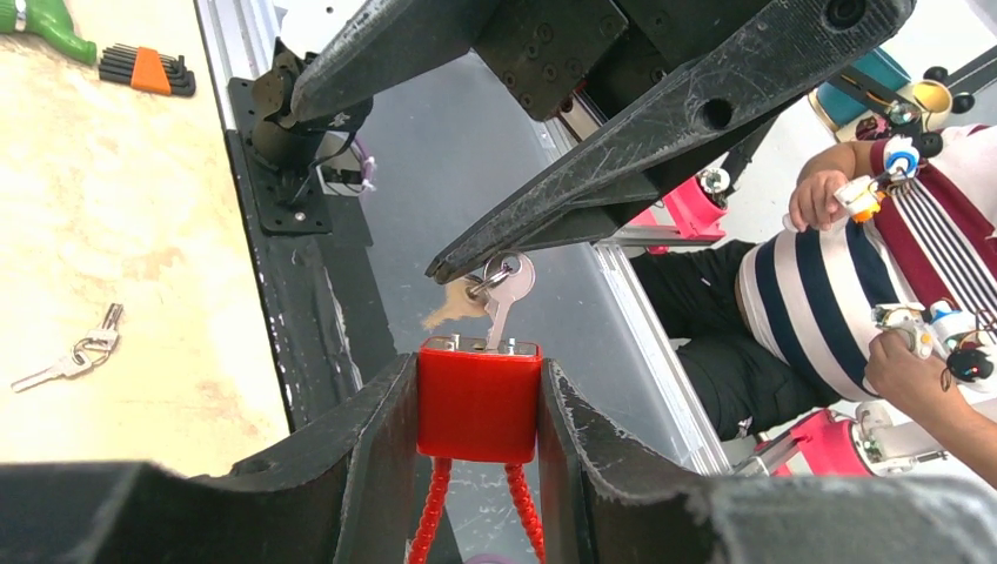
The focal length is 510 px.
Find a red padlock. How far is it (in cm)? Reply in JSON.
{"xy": [479, 384], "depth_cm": 13.2}
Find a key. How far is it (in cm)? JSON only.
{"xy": [74, 363], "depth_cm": 34.7}
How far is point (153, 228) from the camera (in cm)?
42.6
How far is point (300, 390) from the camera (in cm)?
42.9
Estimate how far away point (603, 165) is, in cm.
12.6
